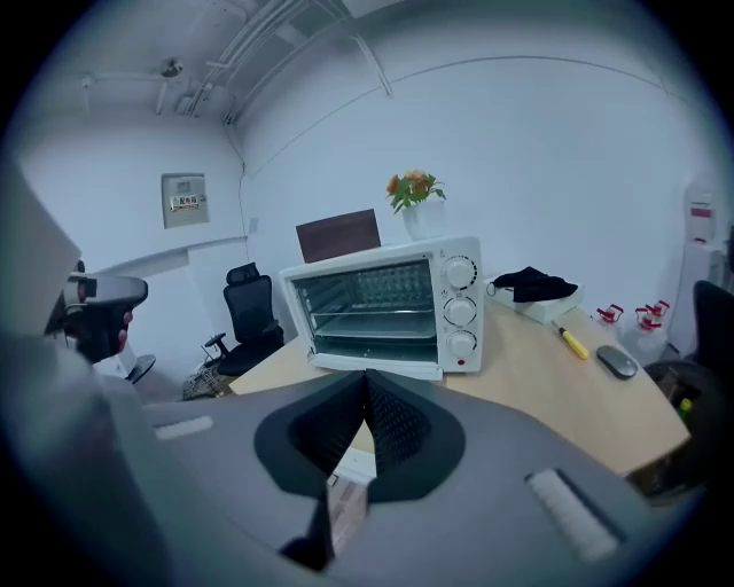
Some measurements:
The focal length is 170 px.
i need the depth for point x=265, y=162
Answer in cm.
The camera sees point x=265, y=162 at a depth of 141.7 cm.
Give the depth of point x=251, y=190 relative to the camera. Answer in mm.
Point x=251, y=190 is at a depth of 1614 mm.
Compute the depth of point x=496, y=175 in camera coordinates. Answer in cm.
Point x=496, y=175 is at a depth of 72.6 cm.
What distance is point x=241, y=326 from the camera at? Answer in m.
Point x=241, y=326 lies at roughly 1.421 m from the camera.
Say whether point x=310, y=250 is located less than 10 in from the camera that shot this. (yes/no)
No.
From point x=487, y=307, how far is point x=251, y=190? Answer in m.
The direct distance between point x=487, y=307 and point x=251, y=190 works out to 2.360 m.
